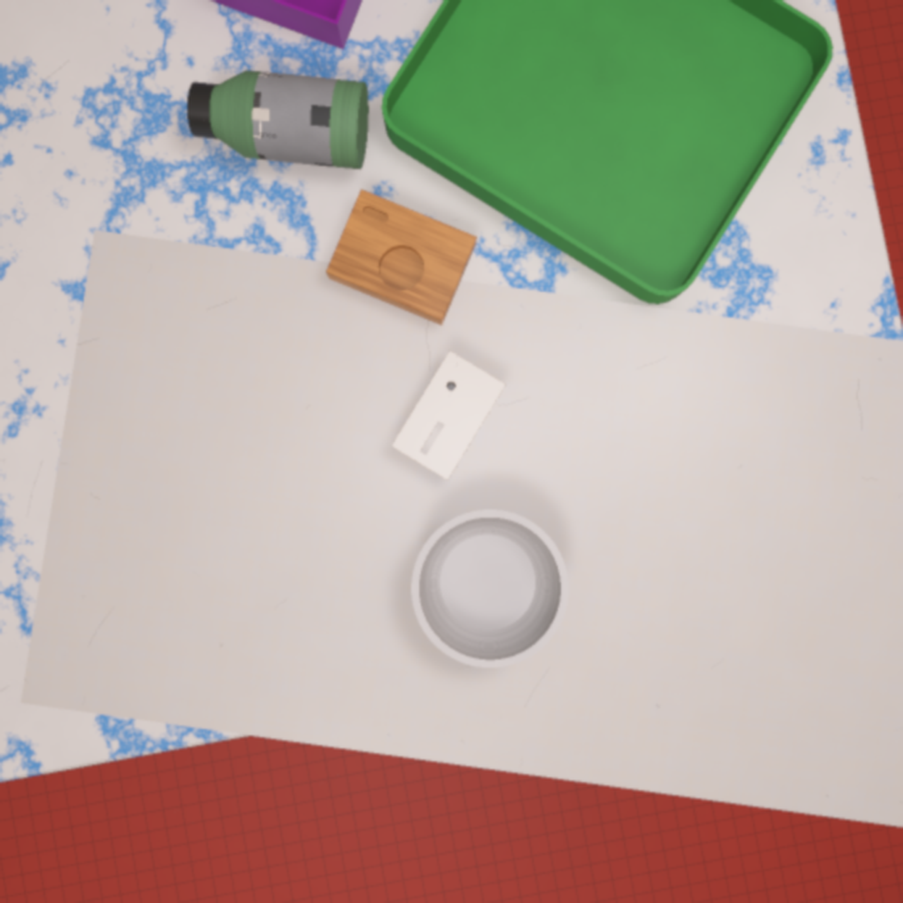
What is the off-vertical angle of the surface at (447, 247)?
About 90°.
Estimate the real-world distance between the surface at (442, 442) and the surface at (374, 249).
About 119mm.
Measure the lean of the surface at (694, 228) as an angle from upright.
About 90°.
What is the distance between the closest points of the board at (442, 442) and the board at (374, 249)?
About 18mm.
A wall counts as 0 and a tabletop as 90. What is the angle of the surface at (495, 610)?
About 90°.
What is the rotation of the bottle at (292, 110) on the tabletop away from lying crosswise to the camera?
About 6°.
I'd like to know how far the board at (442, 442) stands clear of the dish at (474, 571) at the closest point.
About 22mm.
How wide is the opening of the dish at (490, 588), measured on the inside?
About 79mm.
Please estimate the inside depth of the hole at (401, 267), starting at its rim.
About 7mm.
